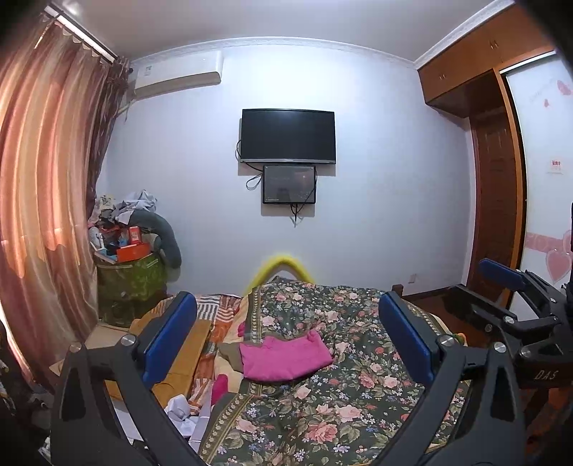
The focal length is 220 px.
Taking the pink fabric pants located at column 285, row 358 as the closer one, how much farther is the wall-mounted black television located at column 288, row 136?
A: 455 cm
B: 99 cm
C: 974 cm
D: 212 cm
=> B
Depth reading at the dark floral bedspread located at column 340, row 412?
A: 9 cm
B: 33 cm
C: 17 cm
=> B
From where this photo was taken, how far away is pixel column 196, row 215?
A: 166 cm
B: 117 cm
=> A
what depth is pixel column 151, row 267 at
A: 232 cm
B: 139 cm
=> B
